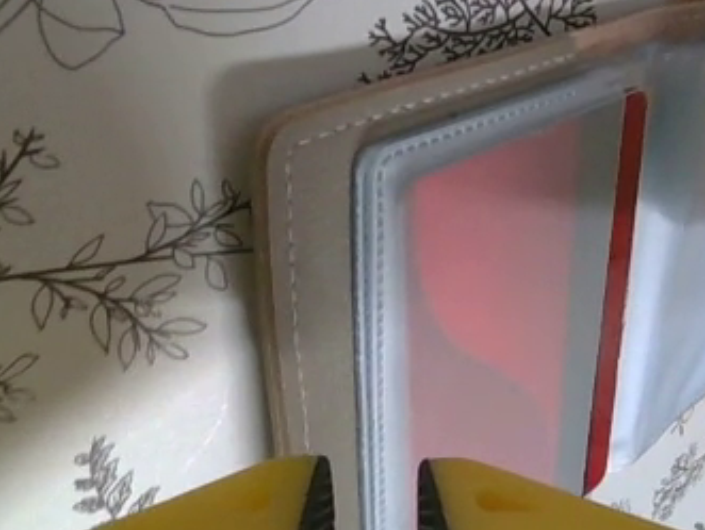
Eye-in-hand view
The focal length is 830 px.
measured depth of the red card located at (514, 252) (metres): 0.126
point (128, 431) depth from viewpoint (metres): 0.106
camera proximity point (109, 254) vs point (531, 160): point (109, 254)
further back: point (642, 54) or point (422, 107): point (642, 54)
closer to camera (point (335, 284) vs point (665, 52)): point (335, 284)
